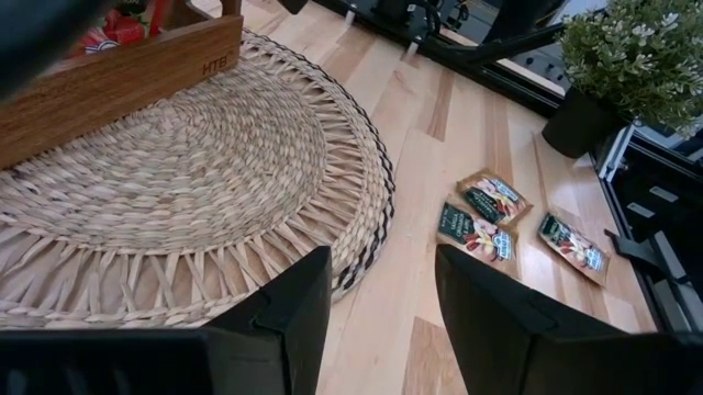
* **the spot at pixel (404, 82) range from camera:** 18.5 inches.
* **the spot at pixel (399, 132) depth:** 15.1 inches.
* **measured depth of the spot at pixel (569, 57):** 16.7 inches.
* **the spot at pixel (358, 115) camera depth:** 14.4 inches.
